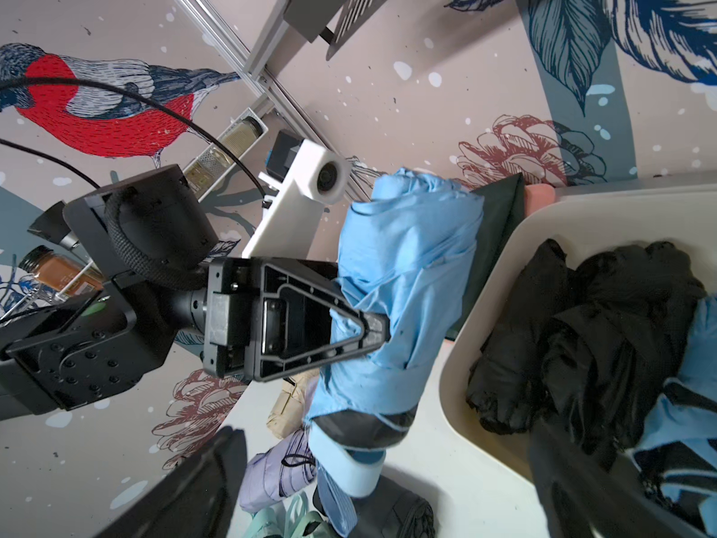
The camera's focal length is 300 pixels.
(1) Operator check: the cream storage box near column 641, row 210 left or right of TCP?
Solution: right
(2) Looking down the gripper's axis, how far ahead of the tips is the cream storage box near column 641, row 210? A rough figure will do.
Solution: 0.22 m
